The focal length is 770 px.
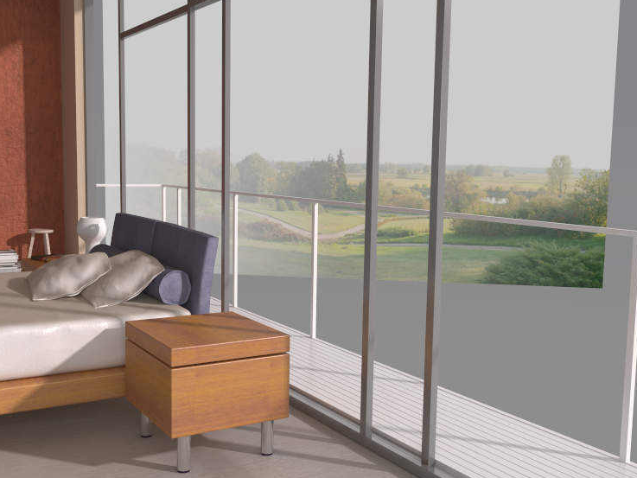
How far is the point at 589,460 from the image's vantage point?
3.30m

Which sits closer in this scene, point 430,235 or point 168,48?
point 430,235

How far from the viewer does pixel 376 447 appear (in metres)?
3.54

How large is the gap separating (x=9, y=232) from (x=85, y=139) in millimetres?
1287

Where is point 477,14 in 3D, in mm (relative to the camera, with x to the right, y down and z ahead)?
(4818, -6801, 23172)

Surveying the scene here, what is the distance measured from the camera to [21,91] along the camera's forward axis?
786 cm

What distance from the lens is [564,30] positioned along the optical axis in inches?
899

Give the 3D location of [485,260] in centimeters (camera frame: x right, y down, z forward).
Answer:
(522, 68, 2383)

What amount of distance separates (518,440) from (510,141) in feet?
68.3

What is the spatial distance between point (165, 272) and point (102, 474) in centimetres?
120

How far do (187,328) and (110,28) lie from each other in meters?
23.3

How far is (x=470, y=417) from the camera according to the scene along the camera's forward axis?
3.86 metres

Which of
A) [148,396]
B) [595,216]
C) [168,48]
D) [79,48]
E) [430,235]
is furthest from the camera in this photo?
[168,48]

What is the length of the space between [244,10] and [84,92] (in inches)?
691

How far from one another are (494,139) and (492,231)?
2.82m

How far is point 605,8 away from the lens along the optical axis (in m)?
22.6

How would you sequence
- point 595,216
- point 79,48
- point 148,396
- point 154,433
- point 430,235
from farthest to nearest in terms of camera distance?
point 595,216, point 79,48, point 154,433, point 148,396, point 430,235

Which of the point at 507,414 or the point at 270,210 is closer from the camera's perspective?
the point at 507,414

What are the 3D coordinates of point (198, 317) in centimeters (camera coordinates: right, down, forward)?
(-60, 39, 383)

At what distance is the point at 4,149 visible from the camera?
308 inches

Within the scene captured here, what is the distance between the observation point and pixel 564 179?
23.2 meters

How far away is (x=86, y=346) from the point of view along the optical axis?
3728 millimetres

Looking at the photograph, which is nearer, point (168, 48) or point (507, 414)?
point (507, 414)
